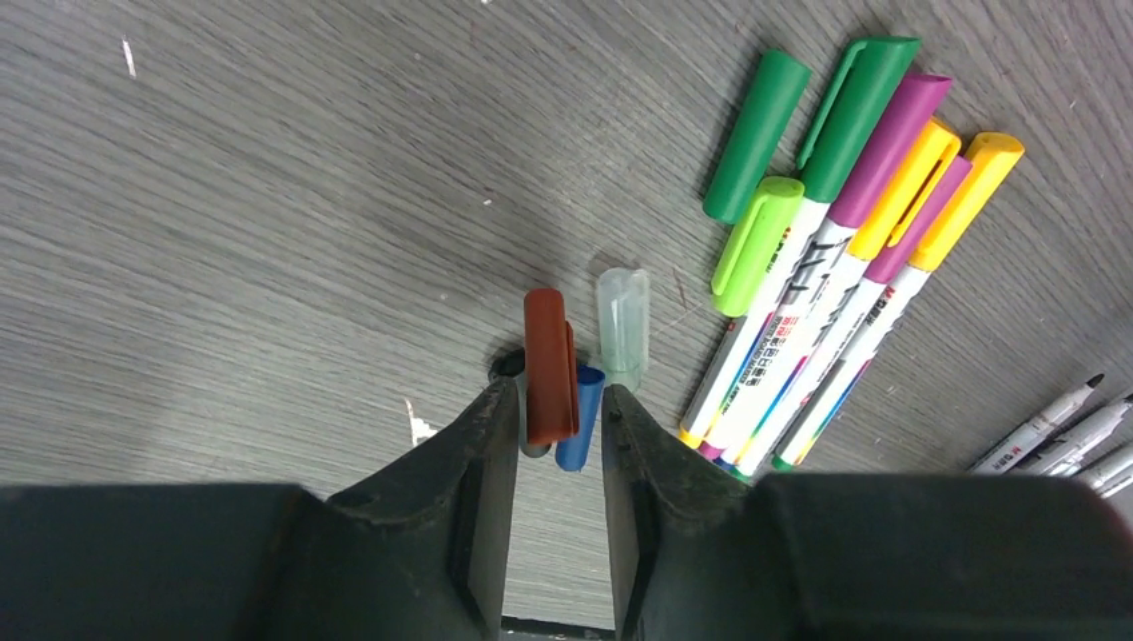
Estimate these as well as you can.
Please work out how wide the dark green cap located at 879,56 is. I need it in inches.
0.6
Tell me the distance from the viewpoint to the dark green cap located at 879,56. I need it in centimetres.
13.3
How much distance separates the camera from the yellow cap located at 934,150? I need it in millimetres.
150
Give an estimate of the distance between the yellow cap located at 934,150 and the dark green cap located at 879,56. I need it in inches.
1.3
